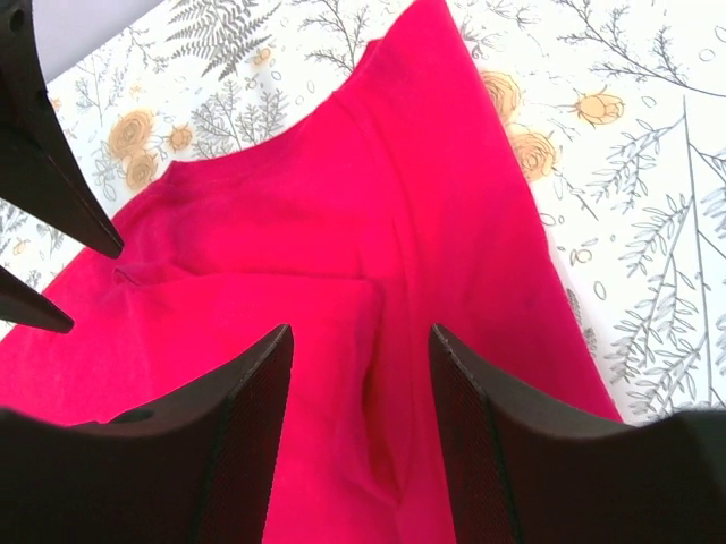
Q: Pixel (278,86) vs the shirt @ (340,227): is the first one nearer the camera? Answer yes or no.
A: no
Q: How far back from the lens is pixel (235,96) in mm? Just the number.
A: 306
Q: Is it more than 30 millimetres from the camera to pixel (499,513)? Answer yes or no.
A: yes
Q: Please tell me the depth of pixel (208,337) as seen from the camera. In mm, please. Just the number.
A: 253
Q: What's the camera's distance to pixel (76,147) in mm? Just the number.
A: 361
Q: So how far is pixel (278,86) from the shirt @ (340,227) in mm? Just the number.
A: 122
